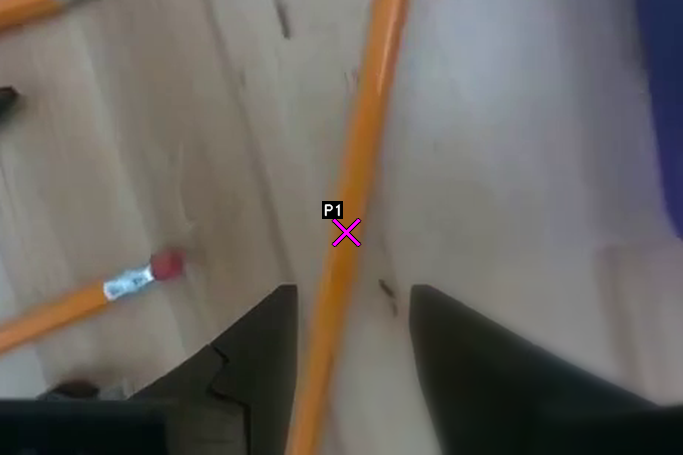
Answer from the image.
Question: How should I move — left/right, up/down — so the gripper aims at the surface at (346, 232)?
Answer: Move 0.2 cm left and 1.0 cm up to align with the surface at (346, 232).

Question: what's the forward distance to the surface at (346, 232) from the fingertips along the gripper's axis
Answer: Estimated 1.7 cm.

